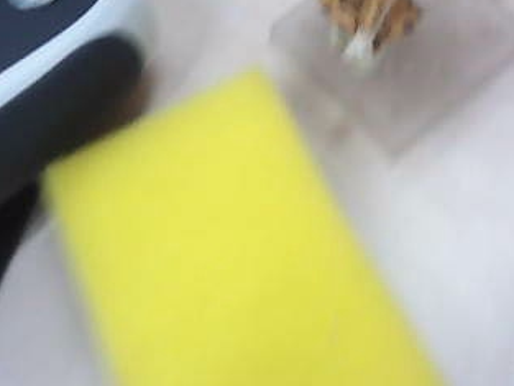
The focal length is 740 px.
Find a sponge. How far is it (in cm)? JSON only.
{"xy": [271, 368], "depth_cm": 17.4}
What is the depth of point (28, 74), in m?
0.198
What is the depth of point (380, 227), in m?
0.220
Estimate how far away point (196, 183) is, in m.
0.197
